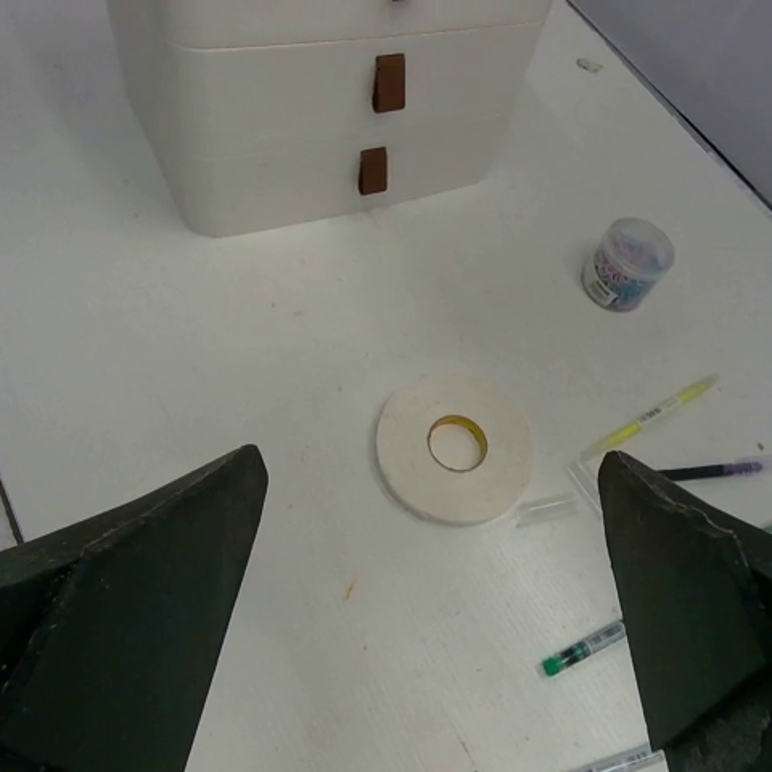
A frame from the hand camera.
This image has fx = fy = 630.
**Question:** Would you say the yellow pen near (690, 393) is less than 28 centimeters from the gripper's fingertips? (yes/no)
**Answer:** no

